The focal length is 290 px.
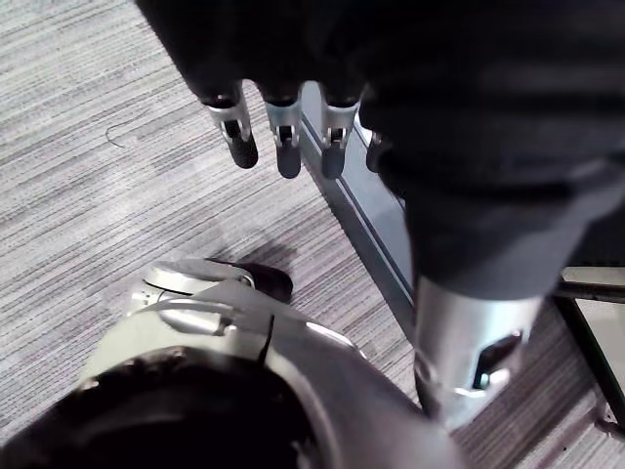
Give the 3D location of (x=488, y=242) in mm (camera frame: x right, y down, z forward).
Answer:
(36, 0, 64)

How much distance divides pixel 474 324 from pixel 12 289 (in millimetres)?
688

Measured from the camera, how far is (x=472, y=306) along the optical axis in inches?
2.94

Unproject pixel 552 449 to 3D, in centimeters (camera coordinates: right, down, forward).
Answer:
(51.4, 46.0, 65.3)

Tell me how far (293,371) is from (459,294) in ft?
0.276

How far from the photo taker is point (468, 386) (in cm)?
9.1

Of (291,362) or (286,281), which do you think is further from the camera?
(286,281)

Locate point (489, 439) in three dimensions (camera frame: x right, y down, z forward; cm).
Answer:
(35.6, 41.4, 62.5)

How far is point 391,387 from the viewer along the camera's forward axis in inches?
4.76

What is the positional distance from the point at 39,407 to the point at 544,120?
722mm

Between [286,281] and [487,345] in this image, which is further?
[286,281]

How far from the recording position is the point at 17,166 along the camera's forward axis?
0.499m

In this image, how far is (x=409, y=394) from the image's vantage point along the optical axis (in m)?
0.601

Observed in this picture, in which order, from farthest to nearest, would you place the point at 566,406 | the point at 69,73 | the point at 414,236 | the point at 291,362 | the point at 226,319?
the point at 566,406
the point at 69,73
the point at 226,319
the point at 291,362
the point at 414,236

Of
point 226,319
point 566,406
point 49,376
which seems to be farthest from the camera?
point 566,406

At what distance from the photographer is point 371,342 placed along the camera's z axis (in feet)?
1.959

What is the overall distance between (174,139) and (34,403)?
0.504m

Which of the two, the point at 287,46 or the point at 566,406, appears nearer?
the point at 287,46

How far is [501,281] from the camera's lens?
0.069 metres

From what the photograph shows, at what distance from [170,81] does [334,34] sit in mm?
635

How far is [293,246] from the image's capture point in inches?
23.01

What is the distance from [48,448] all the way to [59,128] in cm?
61.5

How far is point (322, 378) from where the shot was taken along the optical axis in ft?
0.411
